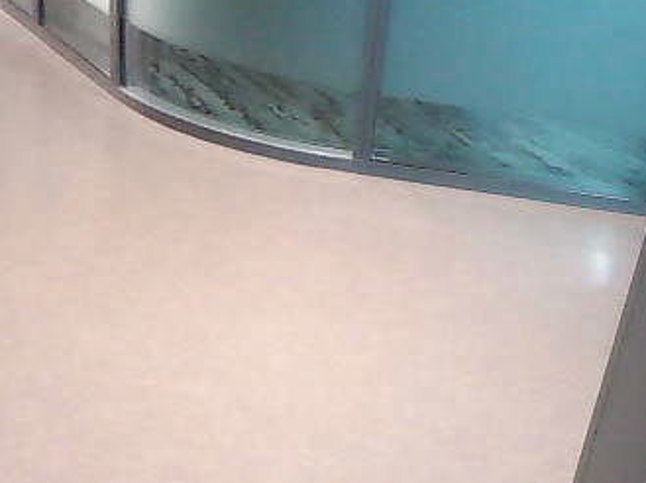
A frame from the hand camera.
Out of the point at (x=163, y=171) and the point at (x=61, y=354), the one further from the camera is the point at (x=163, y=171).
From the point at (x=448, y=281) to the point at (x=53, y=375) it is 0.82 m.
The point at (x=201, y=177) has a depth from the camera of 2.25 m.
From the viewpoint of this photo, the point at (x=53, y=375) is 1.49 m away.
